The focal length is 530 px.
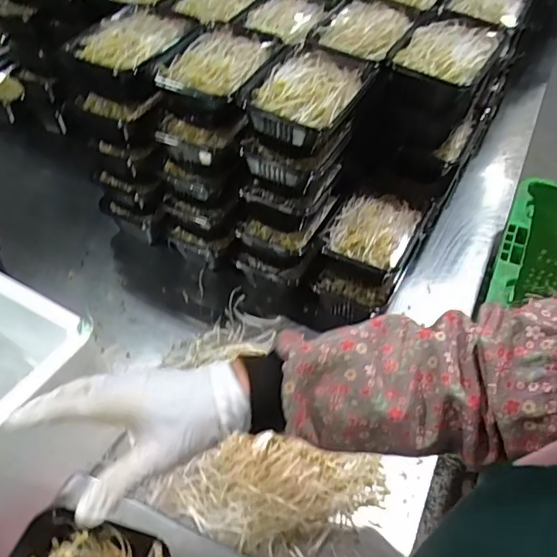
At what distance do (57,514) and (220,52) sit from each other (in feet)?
1.789

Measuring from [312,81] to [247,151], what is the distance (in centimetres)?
11.4

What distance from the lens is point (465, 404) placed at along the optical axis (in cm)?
37.2

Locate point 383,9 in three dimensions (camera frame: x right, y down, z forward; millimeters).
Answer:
(152, -390, 773)

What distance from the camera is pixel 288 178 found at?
66.6 centimetres

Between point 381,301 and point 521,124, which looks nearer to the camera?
point 381,301

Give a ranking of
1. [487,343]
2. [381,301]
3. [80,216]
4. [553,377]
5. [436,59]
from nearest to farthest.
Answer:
[553,377]
[487,343]
[436,59]
[381,301]
[80,216]

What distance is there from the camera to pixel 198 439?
1.165 ft

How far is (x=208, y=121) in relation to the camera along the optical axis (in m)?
0.672

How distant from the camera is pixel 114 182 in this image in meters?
0.813

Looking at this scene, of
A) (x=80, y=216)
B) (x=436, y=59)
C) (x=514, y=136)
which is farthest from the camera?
(x=514, y=136)

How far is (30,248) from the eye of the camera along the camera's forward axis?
873 mm

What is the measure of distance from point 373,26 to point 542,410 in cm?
58.2

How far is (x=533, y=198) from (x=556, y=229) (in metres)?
0.089

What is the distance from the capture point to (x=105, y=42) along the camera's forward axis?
0.705 meters

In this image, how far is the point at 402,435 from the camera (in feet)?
1.281

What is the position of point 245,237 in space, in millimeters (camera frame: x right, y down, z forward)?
(-46, -57, 739)

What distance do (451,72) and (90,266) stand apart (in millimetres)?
608

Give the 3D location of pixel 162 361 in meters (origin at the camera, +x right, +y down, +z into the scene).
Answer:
(-0.160, 0.115, 0.735)

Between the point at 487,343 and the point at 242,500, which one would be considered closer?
the point at 487,343

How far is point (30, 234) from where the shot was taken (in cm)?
90.8

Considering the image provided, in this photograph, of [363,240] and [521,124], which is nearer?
[363,240]

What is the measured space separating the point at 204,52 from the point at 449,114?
335mm
